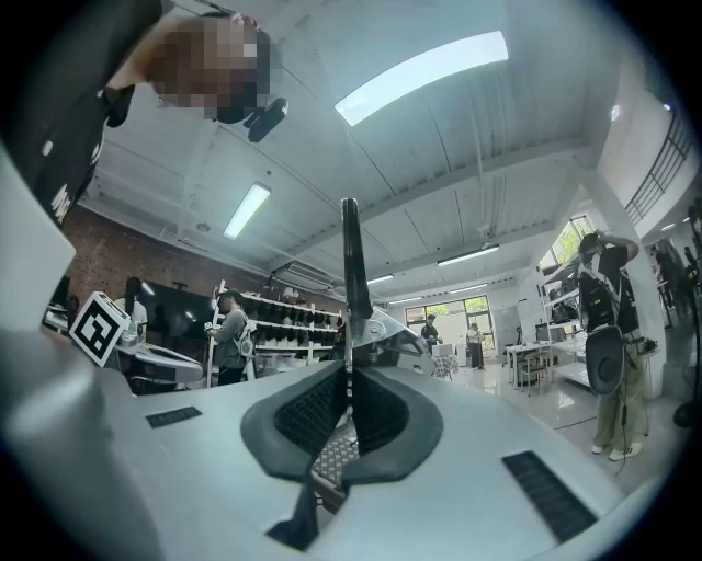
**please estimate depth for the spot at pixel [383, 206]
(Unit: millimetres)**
The depth is 2009 millimetres.

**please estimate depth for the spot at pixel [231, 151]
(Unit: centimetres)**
Approximately 125.3 centimetres.

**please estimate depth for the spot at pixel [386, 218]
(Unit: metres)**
The depth is 2.362 metres.

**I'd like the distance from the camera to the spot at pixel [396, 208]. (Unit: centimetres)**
It's roughly 191.0 centimetres from the lens.

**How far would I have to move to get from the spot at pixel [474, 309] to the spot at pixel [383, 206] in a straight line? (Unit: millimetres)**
Somewhere around 4386 millimetres.

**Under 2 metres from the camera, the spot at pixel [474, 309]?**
No.

